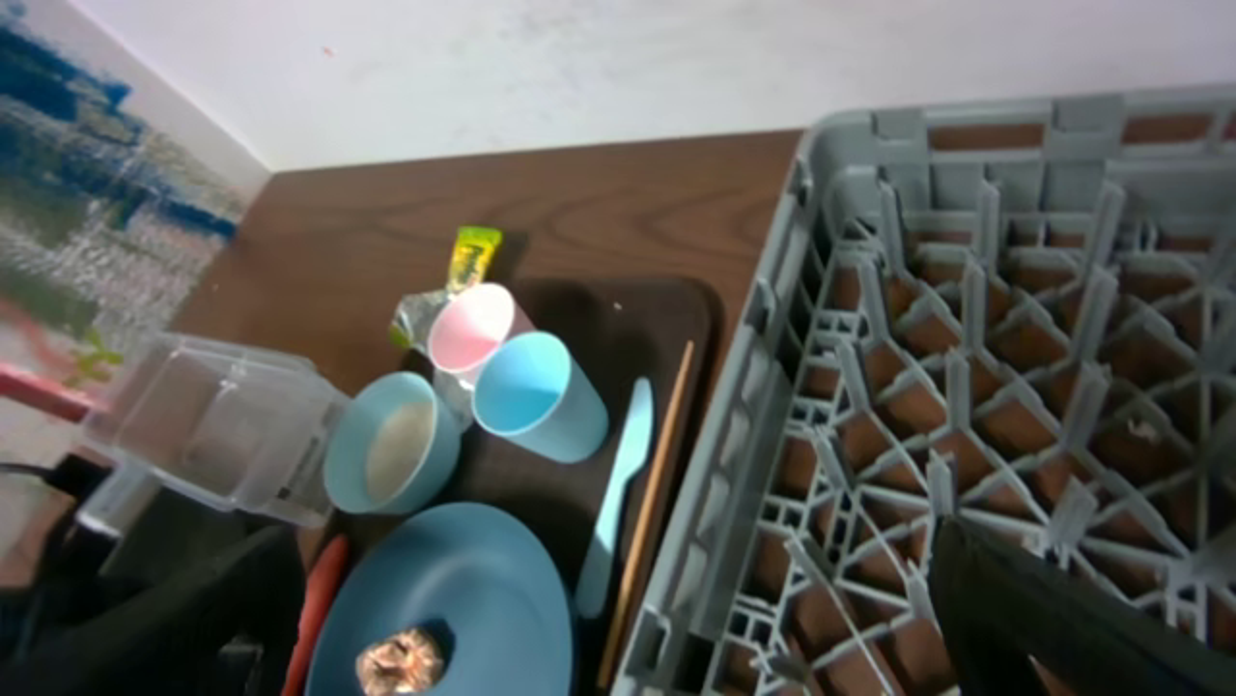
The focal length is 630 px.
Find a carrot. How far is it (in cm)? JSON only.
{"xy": [323, 579], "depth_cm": 49.8}
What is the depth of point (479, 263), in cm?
59.7
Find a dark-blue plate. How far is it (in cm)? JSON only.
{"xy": [456, 577], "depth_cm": 45.7}
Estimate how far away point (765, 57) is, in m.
0.495
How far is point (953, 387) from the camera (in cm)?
31.8
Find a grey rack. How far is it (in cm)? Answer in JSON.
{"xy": [1036, 281], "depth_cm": 38.3}
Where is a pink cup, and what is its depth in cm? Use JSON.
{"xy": [483, 319], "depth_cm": 48.8}
